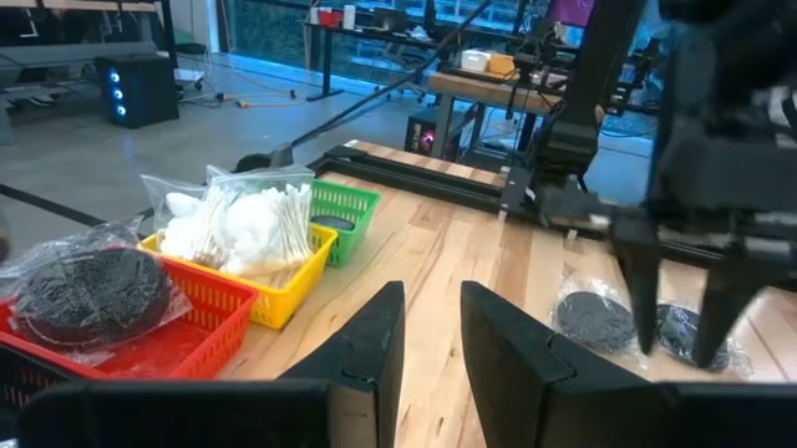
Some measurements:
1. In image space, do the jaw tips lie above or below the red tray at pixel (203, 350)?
above
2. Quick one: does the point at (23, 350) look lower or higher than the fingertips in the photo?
lower
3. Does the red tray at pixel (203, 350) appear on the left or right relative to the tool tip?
left
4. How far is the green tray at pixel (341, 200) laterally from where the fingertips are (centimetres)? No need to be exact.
9 centimeters left
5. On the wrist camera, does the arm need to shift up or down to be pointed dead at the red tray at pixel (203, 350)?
down
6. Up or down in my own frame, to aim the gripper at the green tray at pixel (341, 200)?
down
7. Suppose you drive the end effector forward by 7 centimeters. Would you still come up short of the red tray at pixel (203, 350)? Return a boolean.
true
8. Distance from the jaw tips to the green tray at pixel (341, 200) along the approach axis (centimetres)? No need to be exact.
41 centimeters
